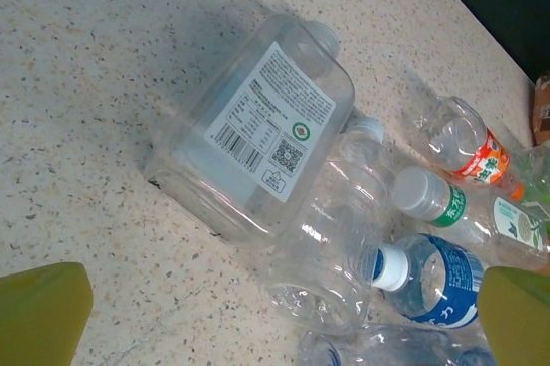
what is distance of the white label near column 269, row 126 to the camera 23.1 cm.
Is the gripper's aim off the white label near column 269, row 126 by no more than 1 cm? No.
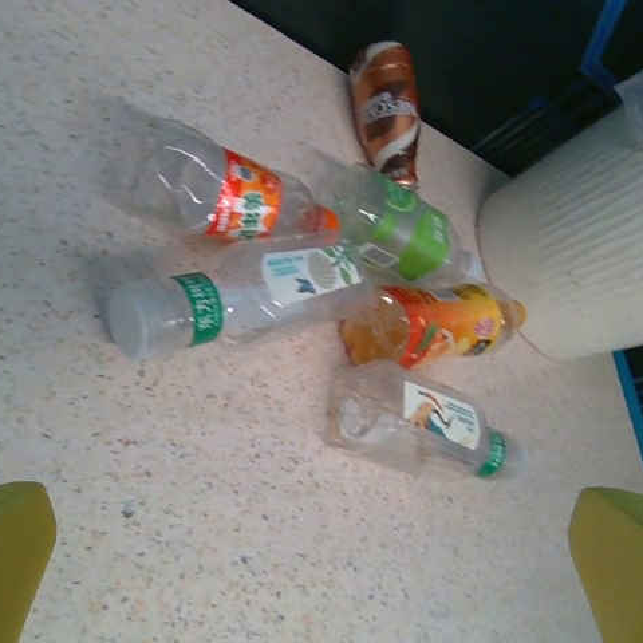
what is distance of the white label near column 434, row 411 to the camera 33.5 cm.
